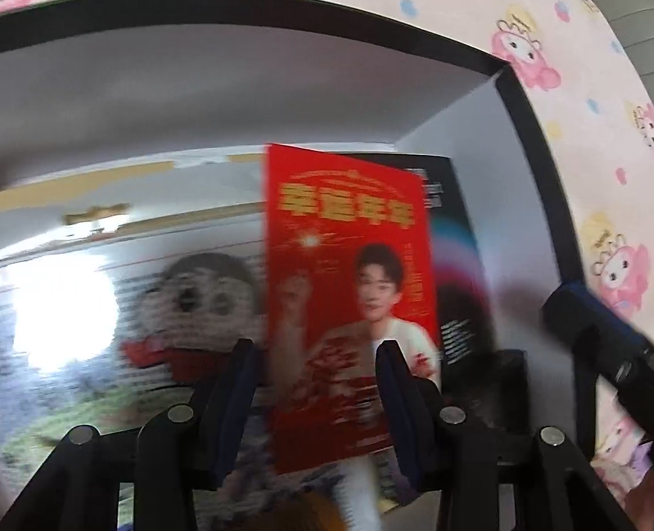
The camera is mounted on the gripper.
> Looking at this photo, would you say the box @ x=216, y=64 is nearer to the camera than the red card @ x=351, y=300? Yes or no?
Yes.
